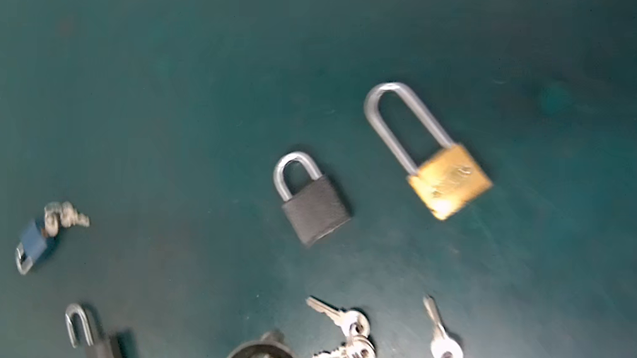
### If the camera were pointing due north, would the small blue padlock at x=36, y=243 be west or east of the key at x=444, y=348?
West.

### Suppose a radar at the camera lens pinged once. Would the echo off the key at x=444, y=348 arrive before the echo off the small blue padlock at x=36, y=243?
Yes.

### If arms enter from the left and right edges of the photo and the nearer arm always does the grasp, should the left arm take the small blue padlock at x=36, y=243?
Yes.

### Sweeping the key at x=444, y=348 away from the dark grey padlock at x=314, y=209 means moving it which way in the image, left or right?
Right.

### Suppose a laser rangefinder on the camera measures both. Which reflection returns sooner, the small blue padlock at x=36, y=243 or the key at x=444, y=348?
The key.

